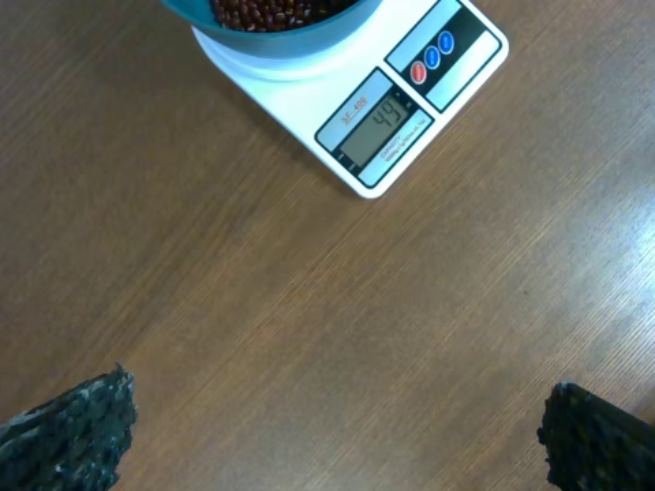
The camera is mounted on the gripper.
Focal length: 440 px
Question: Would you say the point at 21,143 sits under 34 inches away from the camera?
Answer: yep

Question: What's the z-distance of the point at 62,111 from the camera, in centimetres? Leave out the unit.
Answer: 34.9

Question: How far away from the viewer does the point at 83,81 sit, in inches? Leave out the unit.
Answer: 13.8

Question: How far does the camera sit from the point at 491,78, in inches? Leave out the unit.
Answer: 12.7

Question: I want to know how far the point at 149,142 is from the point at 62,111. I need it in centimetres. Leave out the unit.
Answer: 7.5

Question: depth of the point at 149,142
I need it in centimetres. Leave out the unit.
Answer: 34.2

